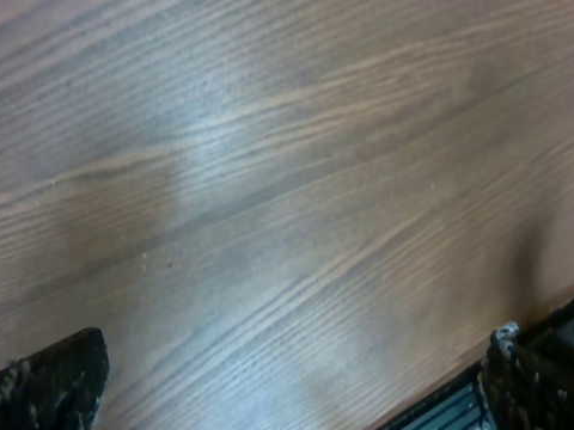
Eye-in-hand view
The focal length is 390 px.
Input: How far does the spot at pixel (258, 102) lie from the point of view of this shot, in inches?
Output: 13.3
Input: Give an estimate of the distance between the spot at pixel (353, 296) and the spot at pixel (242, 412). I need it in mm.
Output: 155
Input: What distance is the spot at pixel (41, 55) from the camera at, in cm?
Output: 28.7
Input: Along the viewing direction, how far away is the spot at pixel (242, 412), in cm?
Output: 37.4
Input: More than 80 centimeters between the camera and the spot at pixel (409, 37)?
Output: no
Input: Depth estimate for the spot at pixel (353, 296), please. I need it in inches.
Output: 15.5
